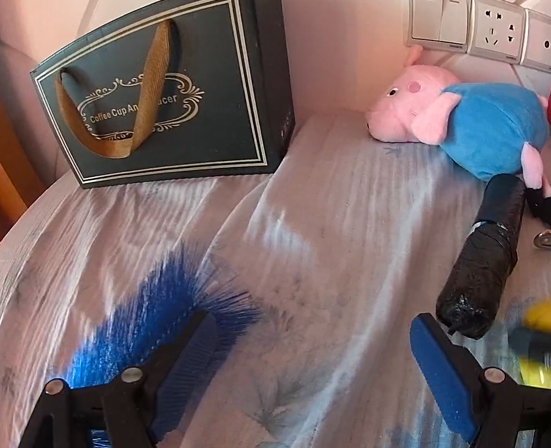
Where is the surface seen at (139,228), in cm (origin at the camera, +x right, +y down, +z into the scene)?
(-12.9, 0.3, 25.8)

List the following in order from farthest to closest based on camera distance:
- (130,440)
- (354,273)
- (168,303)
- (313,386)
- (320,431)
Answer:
(354,273) > (168,303) > (313,386) > (320,431) > (130,440)

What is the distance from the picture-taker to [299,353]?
0.15 metres

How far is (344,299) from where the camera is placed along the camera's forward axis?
17.2cm

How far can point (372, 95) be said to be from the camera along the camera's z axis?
0.33 meters

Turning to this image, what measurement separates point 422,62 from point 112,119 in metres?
0.35

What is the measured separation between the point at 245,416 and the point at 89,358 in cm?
9.0

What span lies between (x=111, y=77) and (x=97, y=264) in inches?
6.83

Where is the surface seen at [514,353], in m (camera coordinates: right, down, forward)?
(0.137, 0.076, 0.117)

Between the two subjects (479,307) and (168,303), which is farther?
(168,303)

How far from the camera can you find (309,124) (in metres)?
0.33

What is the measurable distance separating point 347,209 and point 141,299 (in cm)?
16.2

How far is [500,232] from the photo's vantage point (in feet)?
0.49

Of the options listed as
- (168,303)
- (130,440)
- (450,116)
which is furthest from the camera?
(450,116)

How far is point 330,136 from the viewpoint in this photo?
0.31 m

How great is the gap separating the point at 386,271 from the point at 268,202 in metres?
0.11

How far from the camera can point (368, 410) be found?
123mm

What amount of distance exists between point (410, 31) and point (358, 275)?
0.939ft

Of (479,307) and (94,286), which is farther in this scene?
(94,286)

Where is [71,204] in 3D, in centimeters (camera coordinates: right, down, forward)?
(-27.0, -2.8, 32.1)

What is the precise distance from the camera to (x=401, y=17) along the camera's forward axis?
0.826 feet

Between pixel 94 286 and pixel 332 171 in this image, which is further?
pixel 332 171

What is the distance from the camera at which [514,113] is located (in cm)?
16.8
